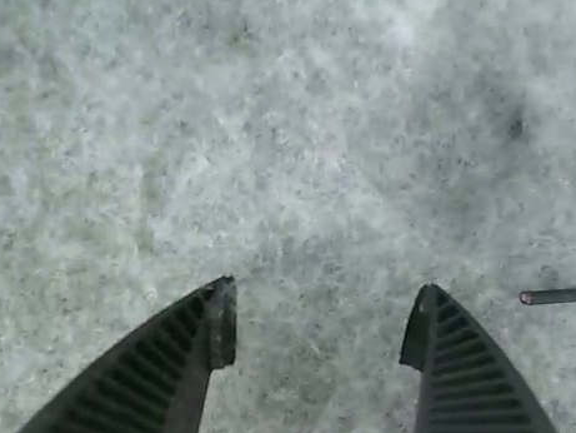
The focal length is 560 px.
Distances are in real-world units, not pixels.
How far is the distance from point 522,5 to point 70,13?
4.46 inches

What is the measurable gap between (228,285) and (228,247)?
18 mm

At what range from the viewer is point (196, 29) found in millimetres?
132

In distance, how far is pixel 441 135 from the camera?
0.491ft

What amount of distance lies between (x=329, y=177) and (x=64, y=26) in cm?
7.2

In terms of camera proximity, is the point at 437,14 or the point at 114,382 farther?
the point at 437,14

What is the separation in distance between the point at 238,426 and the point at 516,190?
9.9 centimetres

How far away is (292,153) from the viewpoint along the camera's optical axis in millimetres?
142

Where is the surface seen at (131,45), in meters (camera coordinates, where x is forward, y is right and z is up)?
(0.130, -0.036, 0.040)

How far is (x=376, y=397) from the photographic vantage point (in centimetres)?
15.7

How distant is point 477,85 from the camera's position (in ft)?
0.491

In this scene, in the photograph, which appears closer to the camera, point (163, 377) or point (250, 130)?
point (163, 377)

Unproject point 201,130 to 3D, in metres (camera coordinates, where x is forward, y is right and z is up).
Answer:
(0.136, -0.021, 0.021)

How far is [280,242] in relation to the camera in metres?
0.145

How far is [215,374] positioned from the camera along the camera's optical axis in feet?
0.479

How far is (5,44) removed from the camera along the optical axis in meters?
0.124

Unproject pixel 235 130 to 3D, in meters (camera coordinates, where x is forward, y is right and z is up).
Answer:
(0.138, -0.013, 0.021)

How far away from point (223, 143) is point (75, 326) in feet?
0.187

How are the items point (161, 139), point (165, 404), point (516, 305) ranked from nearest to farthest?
point (165, 404)
point (161, 139)
point (516, 305)

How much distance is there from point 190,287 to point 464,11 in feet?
0.326

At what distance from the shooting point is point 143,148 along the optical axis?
5.27 inches

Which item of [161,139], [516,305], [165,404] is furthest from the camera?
[516,305]

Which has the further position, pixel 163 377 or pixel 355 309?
pixel 355 309
